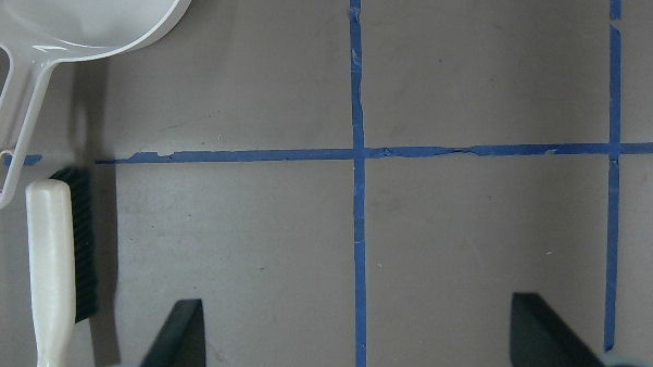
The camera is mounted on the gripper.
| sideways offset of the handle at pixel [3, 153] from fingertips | 26.2 centimetres to the left |
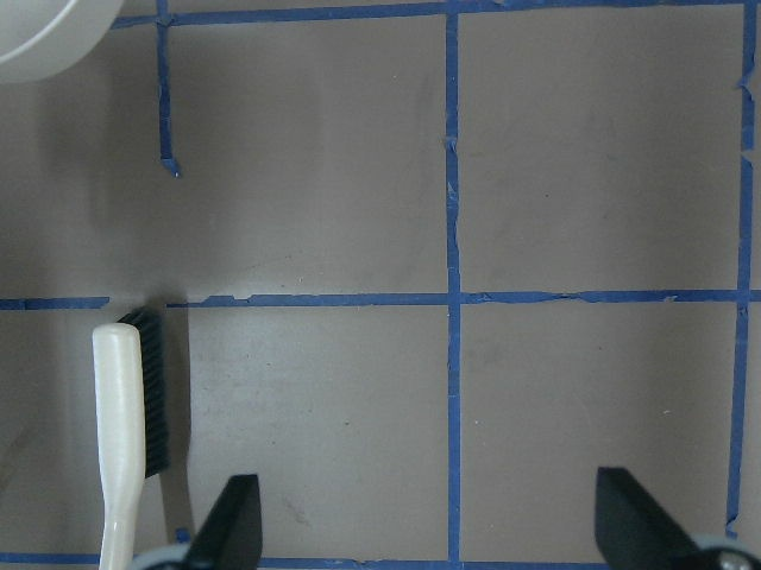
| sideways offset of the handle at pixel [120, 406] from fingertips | 22.0 centimetres to the left |
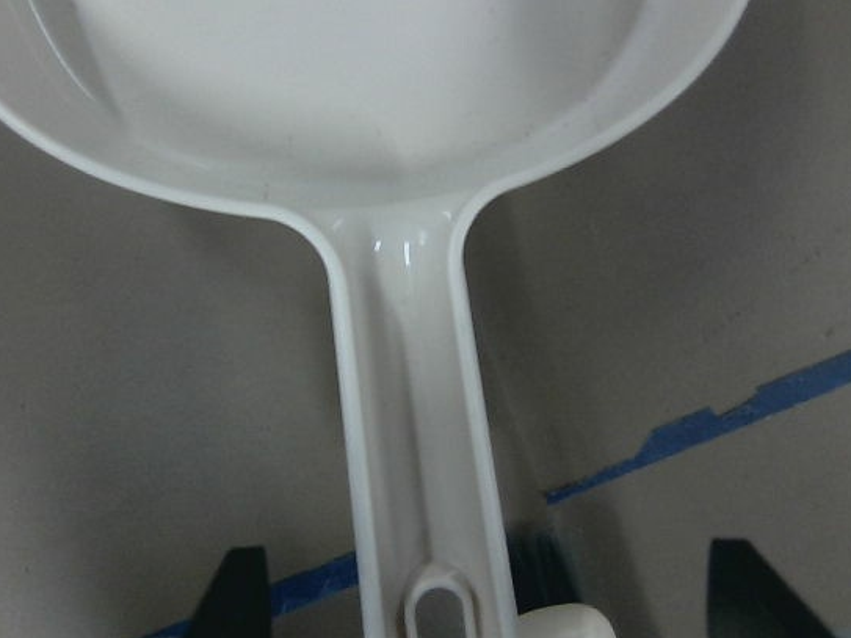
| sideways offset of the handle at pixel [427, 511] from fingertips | 1.2 centimetres to the left |
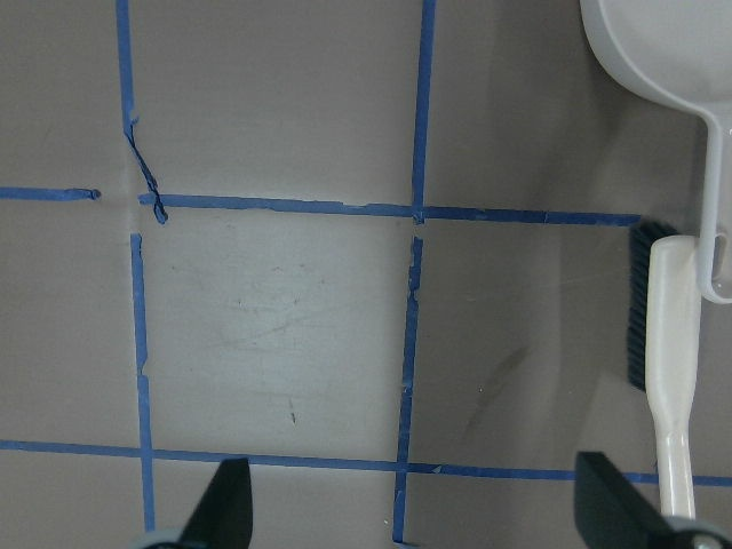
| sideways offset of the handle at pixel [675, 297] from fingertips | 21.7 centimetres to the right |
